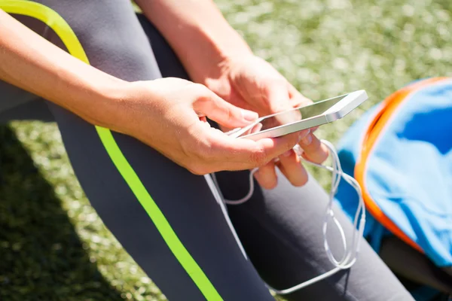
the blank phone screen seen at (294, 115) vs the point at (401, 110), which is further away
point at (401, 110)
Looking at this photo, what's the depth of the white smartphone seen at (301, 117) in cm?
67.6
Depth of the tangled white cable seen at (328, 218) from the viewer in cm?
75.7
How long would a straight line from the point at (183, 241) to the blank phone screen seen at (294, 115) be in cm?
13.2
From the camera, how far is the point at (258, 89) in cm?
73.5
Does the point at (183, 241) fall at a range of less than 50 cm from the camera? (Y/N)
N
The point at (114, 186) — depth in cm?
68.6
